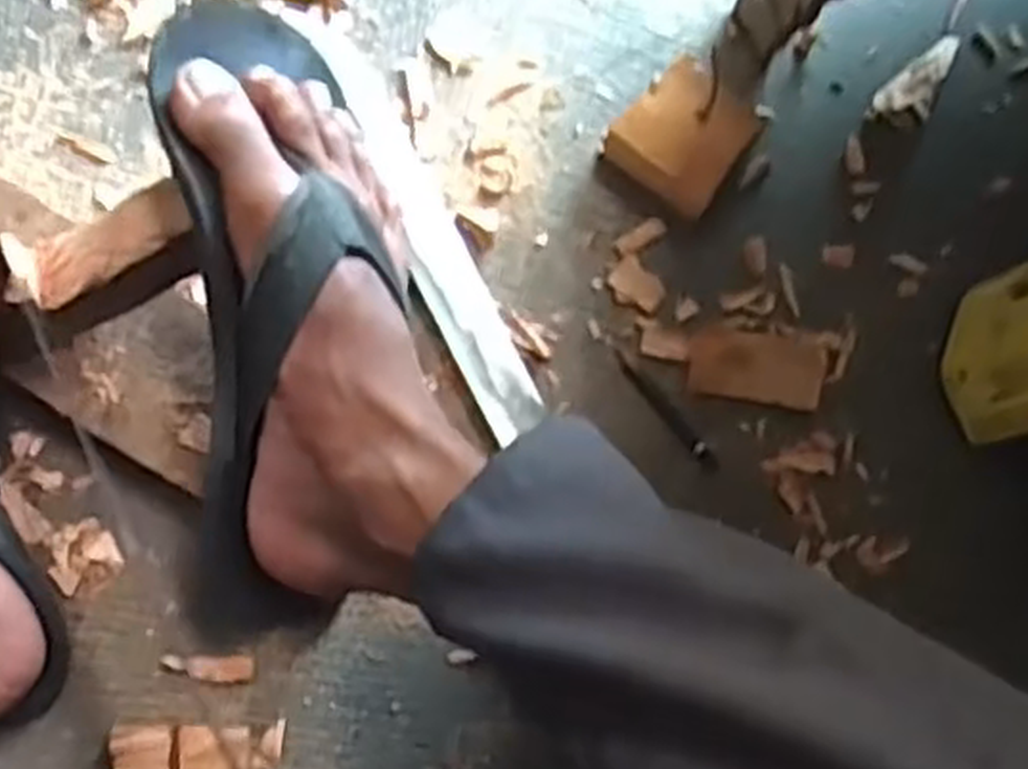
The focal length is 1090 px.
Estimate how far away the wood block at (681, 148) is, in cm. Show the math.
Edges: (711, 66), (626, 178)
Actual size parallel to the image plane ≈ 7.6 cm
Apparent size = sqrt((711 - 626)^2 + (178 - 66)^2) = 141 px
Distance from the camera = focal length * actual size / apparent size = 1090 * 7.6 / 141 = 58.8 cm
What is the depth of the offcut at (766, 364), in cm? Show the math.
Edges: (687, 358), (826, 376)
Actual size parallel to the image plane ≈ 7.6 cm
Apparent size = sqrt((826 - 687)^2 + (376 - 358)^2) = 140 px
Distance from the camera = focal length * actual size / apparent size = 1090 * 7.6 / 140 = 59.2 cm
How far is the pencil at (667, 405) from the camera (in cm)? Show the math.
Edges: (615, 349), (714, 467)
Actual size parallel to the image plane ≈ 8.3 cm
Apparent size = sqrt((714 - 615)^2 + (467 - 349)^2) = 154 px
Distance from the camera = focal length * actual size / apparent size = 1090 * 8.3 / 154 = 58.7 cm
